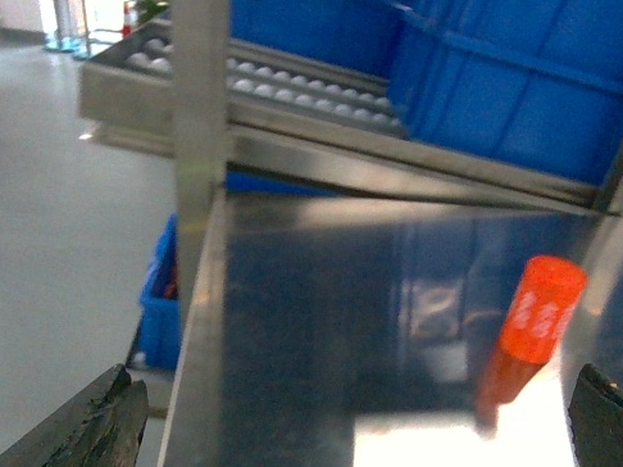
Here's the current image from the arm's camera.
Input: Report the depth value at the point at (x=391, y=26). In inches, please. Number only.
Output: 46.9
Input: From the camera, how far is the point at (x=199, y=178) in inches? Number only.
Output: 27.6
Input: distance camera the point at (x=119, y=122)
In inches, please. Number only.
Output: 27.9
Input: So is the point at (x=285, y=356) further from the camera than 40 inches, would you say?
Output: No
Input: If you measured from the camera, how much farther would the point at (x=405, y=64) be than the point at (x=273, y=318) in inches? Number only.
Output: 20.0
Input: what depth is the point at (x=349, y=190) at
In inches, please. Number only.
Output: 29.9
